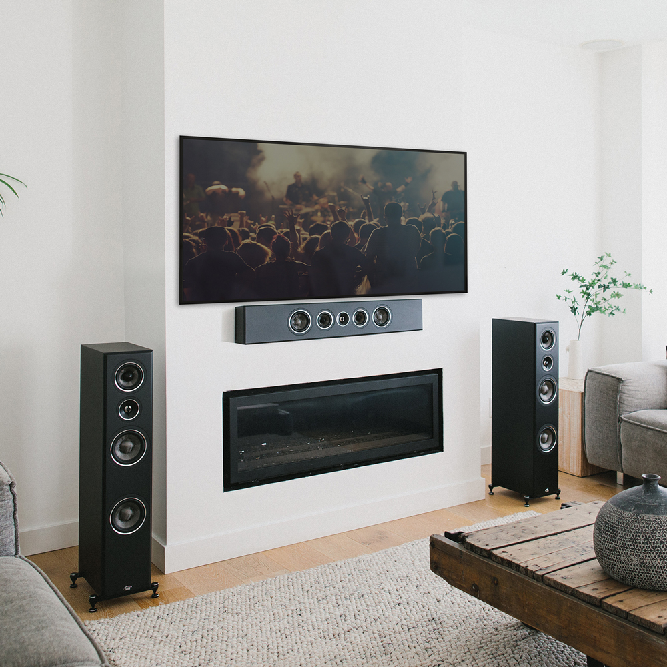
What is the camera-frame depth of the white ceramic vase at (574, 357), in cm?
427.3
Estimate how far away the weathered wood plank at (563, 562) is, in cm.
182.2
